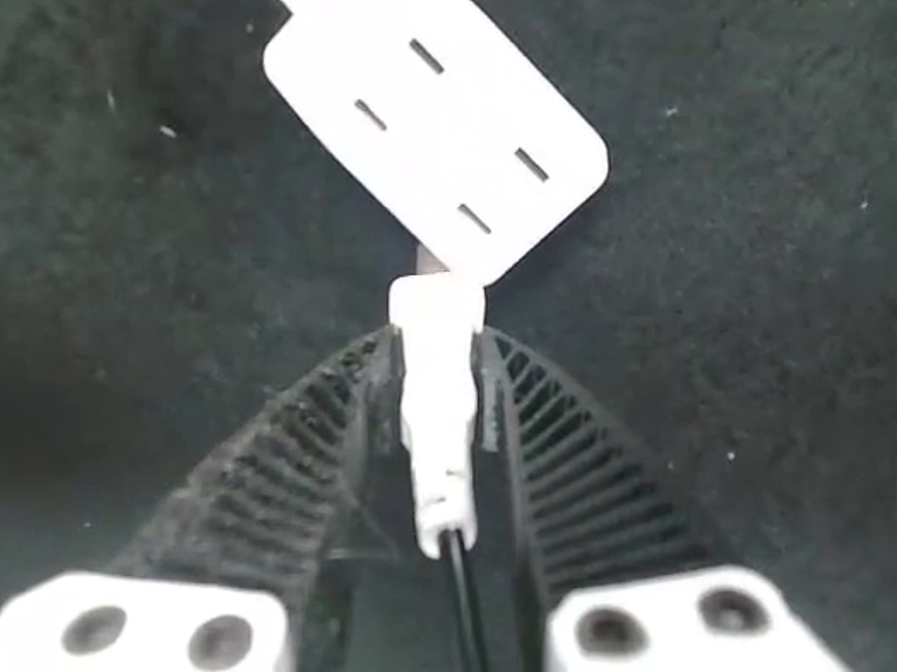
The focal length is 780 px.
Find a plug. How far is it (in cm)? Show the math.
Location: (386, 60)
Edge pixels: (345, 165), (492, 24)
Span in pixels = √((492 - 345)² + (165 - 24)²) = 204 px
Real span ≈ 3.0 cm
Distance from the camera = focal length · real span / span in pixels = 780 · 3.0 / 204 = 11.5 cm
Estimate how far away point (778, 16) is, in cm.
12.2
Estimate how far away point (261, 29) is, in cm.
12.7
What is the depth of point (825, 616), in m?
0.154
